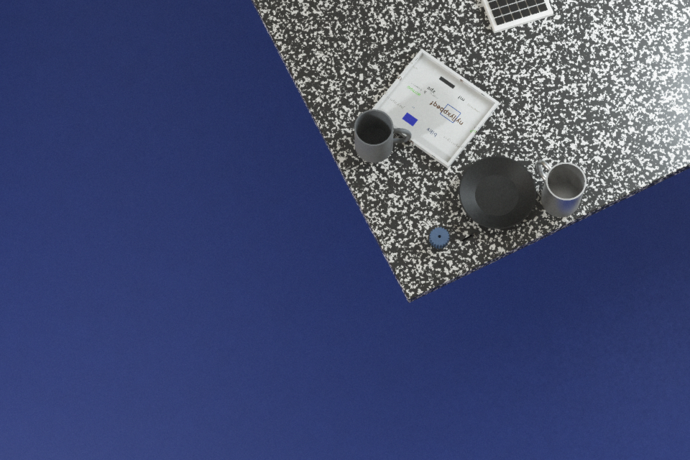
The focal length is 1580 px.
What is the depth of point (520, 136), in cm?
320.7
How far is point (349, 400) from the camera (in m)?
3.97
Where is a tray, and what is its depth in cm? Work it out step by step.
Position in the image: (436, 107)
Opposite edges: (398, 77), (473, 137)
Span in pixels = √((473 - 398)² + (137 - 77)²) = 96 px
Physical span ≈ 20.3 cm
Depth = focal length · physical span / span in pixels = 1580 · 20.3 / 96 = 334.1 cm
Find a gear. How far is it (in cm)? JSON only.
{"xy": [439, 238], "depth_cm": 312.3}
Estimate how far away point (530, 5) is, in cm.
327.7
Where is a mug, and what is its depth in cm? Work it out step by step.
Position in the image: (376, 136)
Opposite edges: (357, 154), (391, 120)
Span in pixels = √((391 - 357)² + (154 - 120)²) = 48 px
Physical span ≈ 9.5 cm
Depth = focal length · physical span / span in pixels = 1580 · 9.5 / 48 = 312.7 cm
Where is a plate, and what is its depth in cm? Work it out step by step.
Position in the image: (497, 192)
Opposite edges: (458, 192), (535, 192)
Span in pixels = 535 - 458 = 77 px
Physical span ≈ 15.3 cm
Depth = focal length · physical span / span in pixels = 1580 · 15.3 / 77 = 313.9 cm
